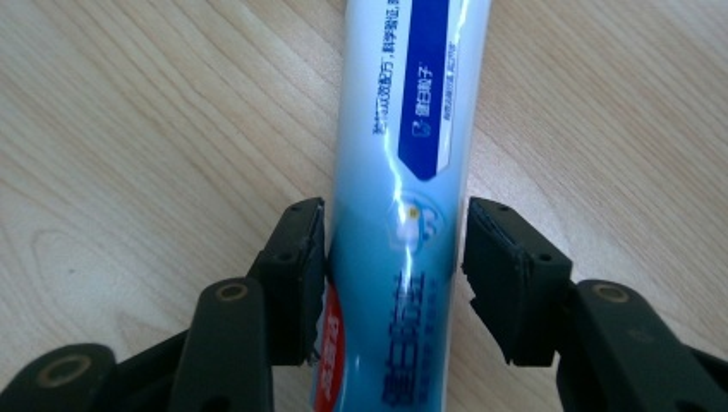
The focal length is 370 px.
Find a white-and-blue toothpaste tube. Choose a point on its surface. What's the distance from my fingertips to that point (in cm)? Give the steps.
Where the fingertips would meet: pixel (392, 227), depth ≈ 11.2 cm
White-and-blue toothpaste tube: pixel (416, 38), depth ≈ 10.2 cm
Forward = object depth - fingertip depth = 10.2 - 11.2 = -1.0 cm
Right of the fingertips ≈ 0.6 cm
Down from the fingertips ≈ -5.2 cm
Total distance = √(forward² + right² + down²) = √((-1.0)² + 0.6² + (-5.2)²) = 5.3 cm
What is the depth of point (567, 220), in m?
0.128
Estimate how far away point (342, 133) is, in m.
0.090
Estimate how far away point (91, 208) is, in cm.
13.3
